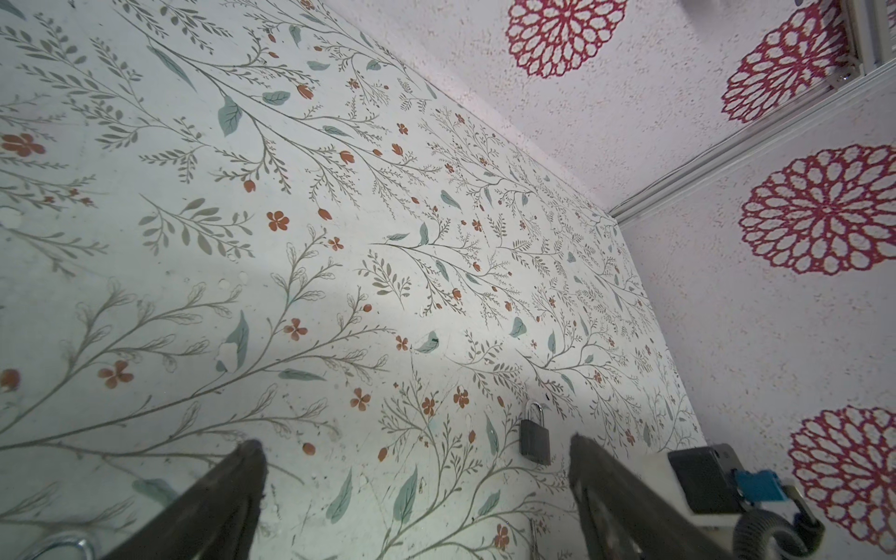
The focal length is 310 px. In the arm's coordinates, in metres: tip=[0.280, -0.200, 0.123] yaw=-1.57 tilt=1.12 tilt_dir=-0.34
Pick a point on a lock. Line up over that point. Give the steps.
Lock: pixel (533, 432)
Spot straight below the gripper: (297, 470)
Offset right in the picture: about 0.201 m
Offset up in the picture: about 0.027 m
Picture right, in the arm's axes = (cos(yaw), sin(yaw)) = (cos(-1.57), sin(-1.57)) = (0.001, -1.000)
Picture up, in the arm's axes = (-sin(yaw), cos(yaw)) = (1.000, 0.001)
Move = offset right * picture right + offset up * picture up = 0.201 * (0.001, -1.000) + 0.027 * (1.000, 0.001) = (0.027, -0.201) m
Goal = tip + move = (0.280, -0.200) + (0.027, -0.201) = (0.307, -0.401) m
Distance to move = sqrt(0.027^2 + (-0.201)^2) = 0.203 m
Already lined up (within 0.02 m)? 0.203 >= 0.02, so no
